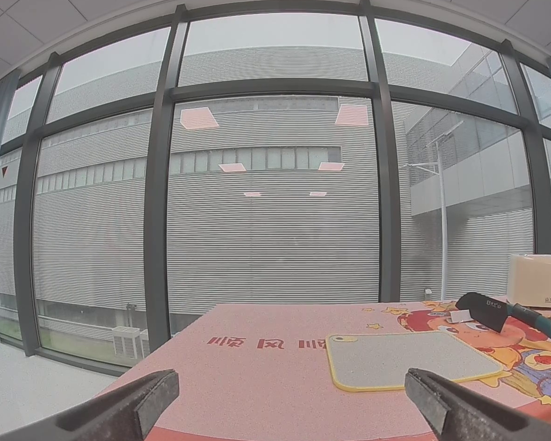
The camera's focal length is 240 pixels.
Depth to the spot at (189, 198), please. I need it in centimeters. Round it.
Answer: 161 cm
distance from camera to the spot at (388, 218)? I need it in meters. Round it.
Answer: 1.40 m
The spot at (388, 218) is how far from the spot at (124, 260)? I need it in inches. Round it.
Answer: 70 in
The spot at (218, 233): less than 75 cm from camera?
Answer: no
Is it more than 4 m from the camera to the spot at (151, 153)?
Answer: no
